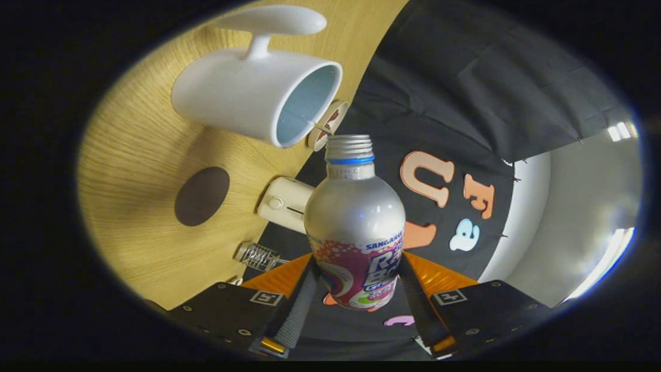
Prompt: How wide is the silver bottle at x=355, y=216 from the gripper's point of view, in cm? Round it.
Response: 6

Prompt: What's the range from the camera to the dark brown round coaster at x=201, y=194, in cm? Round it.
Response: 17

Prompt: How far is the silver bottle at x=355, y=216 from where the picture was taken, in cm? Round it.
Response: 10

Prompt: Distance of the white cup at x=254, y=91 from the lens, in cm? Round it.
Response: 8

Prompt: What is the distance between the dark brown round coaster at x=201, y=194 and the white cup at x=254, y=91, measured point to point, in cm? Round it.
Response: 16

